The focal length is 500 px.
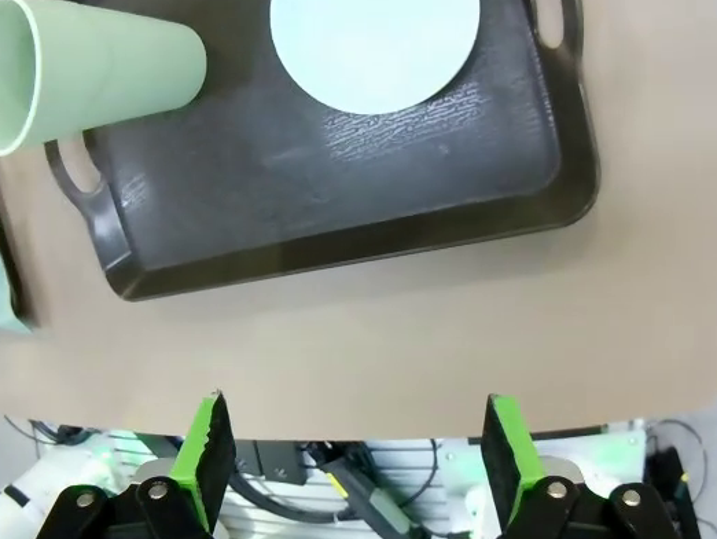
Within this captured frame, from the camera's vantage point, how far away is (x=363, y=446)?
59.4cm

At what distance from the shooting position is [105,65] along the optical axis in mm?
228

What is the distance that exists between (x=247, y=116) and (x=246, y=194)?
57 millimetres

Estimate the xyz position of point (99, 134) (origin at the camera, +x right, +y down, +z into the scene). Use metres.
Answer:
(-0.223, -0.117, 0.380)

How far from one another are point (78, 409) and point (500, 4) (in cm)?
60.8

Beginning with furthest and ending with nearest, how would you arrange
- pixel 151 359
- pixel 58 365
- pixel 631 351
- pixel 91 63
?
pixel 58 365 > pixel 151 359 > pixel 631 351 > pixel 91 63

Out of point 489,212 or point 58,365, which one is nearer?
point 489,212

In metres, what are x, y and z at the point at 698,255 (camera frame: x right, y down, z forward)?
(0.222, -0.010, 0.274)

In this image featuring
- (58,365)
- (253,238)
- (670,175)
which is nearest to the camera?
(670,175)

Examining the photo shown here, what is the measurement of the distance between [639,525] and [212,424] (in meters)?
0.105

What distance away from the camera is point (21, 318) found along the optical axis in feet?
1.697

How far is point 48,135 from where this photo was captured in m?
0.219

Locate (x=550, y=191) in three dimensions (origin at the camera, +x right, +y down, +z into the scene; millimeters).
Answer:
(117, -47, 287)

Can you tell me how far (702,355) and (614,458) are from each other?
0.241 m

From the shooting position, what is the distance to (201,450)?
0.112m

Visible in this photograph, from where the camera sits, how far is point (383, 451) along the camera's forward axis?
590 mm

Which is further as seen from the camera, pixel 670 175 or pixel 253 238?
pixel 253 238

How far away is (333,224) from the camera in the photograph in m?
0.342

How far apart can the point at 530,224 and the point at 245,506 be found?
648mm

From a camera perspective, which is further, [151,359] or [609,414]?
[151,359]

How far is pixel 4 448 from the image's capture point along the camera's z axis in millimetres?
2617

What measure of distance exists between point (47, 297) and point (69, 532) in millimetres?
499

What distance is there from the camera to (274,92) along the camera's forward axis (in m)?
0.323
